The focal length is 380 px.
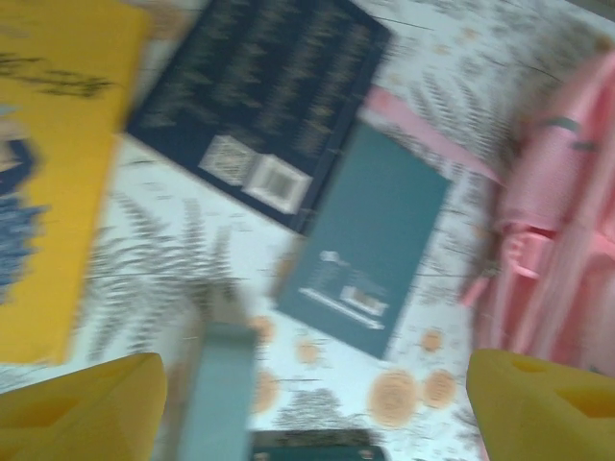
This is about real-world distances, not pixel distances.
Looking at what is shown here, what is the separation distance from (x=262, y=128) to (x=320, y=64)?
0.069 metres

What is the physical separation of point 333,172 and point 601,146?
21.3 cm

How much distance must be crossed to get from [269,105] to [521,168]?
0.662ft

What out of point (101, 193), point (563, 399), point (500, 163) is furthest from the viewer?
point (500, 163)

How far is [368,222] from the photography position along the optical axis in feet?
0.876

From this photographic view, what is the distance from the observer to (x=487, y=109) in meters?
0.338

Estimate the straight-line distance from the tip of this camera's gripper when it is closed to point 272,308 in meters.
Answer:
0.161

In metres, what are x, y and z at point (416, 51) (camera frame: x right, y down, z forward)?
(0.090, -0.153, 0.316)

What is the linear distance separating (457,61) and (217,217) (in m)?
0.254

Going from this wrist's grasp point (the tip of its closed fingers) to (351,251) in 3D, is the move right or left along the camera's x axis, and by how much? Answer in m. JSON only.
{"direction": "right", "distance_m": 0.026}

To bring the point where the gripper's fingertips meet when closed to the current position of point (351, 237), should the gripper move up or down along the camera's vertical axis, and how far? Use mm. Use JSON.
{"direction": "up", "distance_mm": 30}

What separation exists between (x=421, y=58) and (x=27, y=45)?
0.278 meters

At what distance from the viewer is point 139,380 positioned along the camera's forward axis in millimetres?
81

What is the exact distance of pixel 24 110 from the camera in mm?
199

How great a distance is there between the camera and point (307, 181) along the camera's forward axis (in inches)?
10.23

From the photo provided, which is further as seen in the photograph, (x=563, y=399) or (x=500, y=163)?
(x=500, y=163)

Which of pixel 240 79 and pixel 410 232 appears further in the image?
pixel 410 232

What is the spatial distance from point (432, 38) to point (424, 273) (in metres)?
0.203

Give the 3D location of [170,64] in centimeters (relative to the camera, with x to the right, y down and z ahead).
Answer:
(-8.5, -10.1, 22.6)

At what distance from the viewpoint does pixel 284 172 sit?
25.5cm

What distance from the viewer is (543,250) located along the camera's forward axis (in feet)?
0.922

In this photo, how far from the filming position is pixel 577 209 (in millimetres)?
281

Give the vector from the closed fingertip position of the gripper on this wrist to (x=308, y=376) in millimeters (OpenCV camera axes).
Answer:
(-3, 65, 163)

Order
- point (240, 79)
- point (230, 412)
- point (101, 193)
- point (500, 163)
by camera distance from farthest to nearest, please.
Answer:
point (500, 163)
point (240, 79)
point (101, 193)
point (230, 412)

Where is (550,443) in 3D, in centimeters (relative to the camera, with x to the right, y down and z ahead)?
(4.1, 3.7, 6.4)

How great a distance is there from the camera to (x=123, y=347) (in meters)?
0.218
